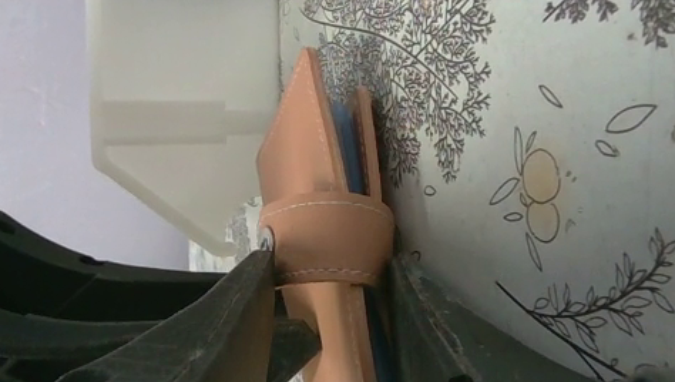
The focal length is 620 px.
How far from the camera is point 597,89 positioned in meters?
0.095

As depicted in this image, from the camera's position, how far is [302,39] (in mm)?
240

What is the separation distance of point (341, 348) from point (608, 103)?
9.0cm

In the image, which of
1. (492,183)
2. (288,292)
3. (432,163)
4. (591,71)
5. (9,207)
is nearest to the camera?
(591,71)

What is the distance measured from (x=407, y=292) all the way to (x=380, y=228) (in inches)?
1.28

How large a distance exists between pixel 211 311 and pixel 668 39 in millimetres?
79

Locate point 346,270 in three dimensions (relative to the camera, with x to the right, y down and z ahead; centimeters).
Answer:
(0.2, 1.8, 14.4)

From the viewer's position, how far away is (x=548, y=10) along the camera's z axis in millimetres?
104

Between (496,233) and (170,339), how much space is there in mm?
66

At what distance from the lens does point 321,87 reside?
0.525 feet

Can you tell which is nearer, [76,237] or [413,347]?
[413,347]

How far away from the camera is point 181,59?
249 mm

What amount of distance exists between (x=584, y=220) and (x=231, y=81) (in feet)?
0.618

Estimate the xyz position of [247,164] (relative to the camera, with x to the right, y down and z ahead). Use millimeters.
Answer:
(-39, -11, 265)

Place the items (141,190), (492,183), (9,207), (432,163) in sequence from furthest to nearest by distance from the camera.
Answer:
(9,207), (141,190), (432,163), (492,183)

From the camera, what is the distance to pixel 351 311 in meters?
0.150

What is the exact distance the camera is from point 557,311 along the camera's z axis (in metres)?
0.105

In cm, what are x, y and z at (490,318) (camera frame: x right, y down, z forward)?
(3.1, 2.6, 12.5)

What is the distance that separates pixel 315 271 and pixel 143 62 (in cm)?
14.0

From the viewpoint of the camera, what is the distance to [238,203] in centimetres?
26.6

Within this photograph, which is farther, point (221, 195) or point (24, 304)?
point (221, 195)

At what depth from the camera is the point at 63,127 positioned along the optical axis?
2.146 feet
